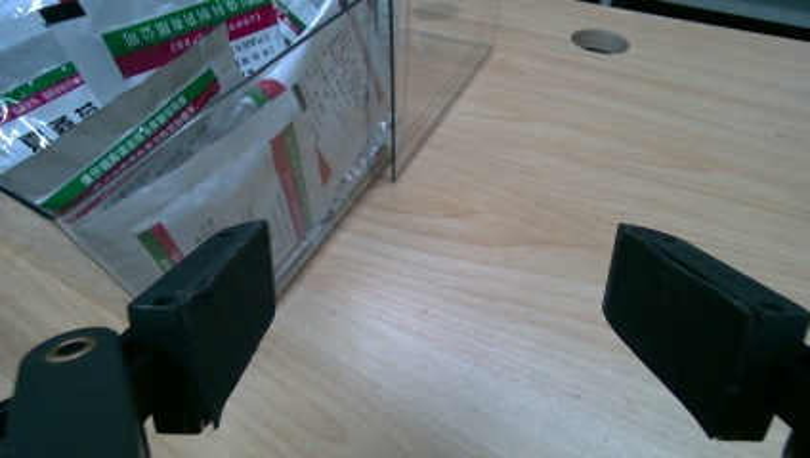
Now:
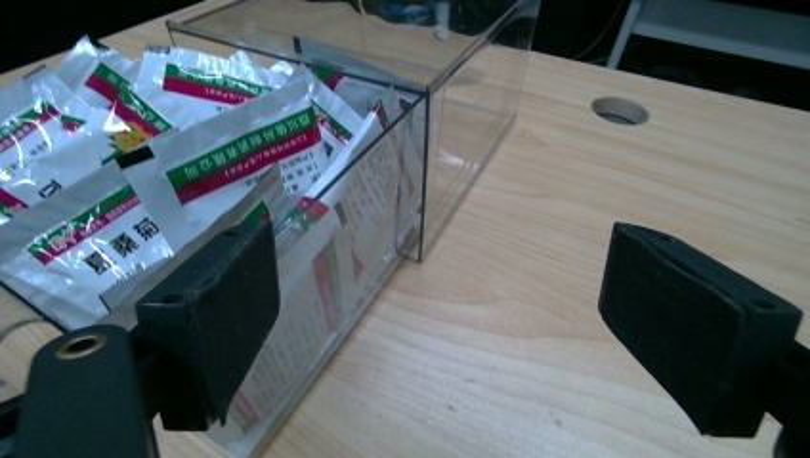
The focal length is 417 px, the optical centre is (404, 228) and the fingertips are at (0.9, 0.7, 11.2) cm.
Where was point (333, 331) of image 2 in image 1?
[302, 238]
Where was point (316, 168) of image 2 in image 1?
[273, 53]
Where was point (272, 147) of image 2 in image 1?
[223, 25]
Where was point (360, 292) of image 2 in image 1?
[329, 202]
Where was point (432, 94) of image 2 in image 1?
out of view
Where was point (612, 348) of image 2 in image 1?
[588, 253]
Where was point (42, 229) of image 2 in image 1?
out of view
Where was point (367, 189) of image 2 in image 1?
[330, 81]
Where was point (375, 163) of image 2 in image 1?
[336, 51]
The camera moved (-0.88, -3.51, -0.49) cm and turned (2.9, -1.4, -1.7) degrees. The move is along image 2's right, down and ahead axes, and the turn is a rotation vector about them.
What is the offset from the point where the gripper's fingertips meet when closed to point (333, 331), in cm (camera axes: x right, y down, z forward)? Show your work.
Match in image 1: (302, 238)
Lens distortion: small
Corrected for the turn = (302, 238) rotated by (-2.9, 1.4, 1.7) degrees = (312, 256)
Disparity in y = 256 - 331 = -75 px
Pixels from centre = 256 - 228 = 28 px
Depth = (focal length * move down - pixels from centre * move ahead) / disparity = (417 * (-3.51) - 28 * (-0.49)) / (-75) = (-1463.67 - (-13.72)) / (-75) = -1449.95 / (-75) = 19.3 cm
Right of the camera = (x - centre x) * depth / focal length = (333 - 404) * 19.3 / 417 = -3.3 cm
Down from the camera = (y - centre y) * depth / focal length = (331 - 228) * 19.3 / 417 = 4.8 cm
Offset = (right, down, depth) - fingertips = (-3.3, 4.8, 19.3) - (0.9, 0.7, 11.2) = (-4.2, 4.1, 8.1) cm
Between the fingers? no
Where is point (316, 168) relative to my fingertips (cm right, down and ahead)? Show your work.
Match in image 1: (273, 53)
Lens distortion: small
Corrected for the turn = (273, 53) rotated by (-2.9, 1.4, 1.7) degrees = (291, 75)
Disparity in y = 75 - 168 = -93 px
Pixels from centre = 75 - 228 = -153 px
Depth = (focal length * move down - pixels from centre * move ahead) / disparity = (417 * (-3.51) - (-153) * (-0.49)) / (-93) = (-1463.67 - 74.97) / (-93) = -1538.64 / (-93) = 16.5 cm
Right of the camera = (x - centre x) * depth / focal length = (316 - 404) * 16.5 / 417 = -3.5 cm
Down from the camera = (y - centre y) * depth / focal length = (168 - 228) * 16.5 / 417 = -2.4 cm
Offset = (right, down, depth) - fingertips = (-3.5, -2.4, 16.5) - (0.9, 0.7, 11.2) = (-4.4, -3.1, 5.3) cm
Between the fingers? no
